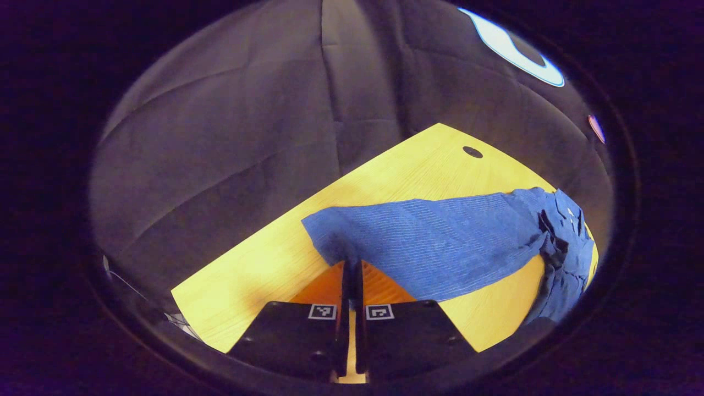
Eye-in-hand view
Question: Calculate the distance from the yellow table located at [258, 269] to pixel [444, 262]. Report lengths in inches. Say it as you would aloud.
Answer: Eight inches

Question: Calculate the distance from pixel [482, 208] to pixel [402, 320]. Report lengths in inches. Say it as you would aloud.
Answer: Nine inches

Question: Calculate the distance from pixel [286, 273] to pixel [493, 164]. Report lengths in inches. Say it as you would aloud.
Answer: Nineteen inches

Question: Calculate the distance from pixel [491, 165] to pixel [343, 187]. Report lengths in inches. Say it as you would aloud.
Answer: Fourteen inches

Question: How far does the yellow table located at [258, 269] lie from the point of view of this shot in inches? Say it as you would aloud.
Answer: Six inches

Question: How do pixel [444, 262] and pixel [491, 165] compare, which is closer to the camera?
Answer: Pixel [444, 262]

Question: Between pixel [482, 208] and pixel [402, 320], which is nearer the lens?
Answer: Pixel [402, 320]

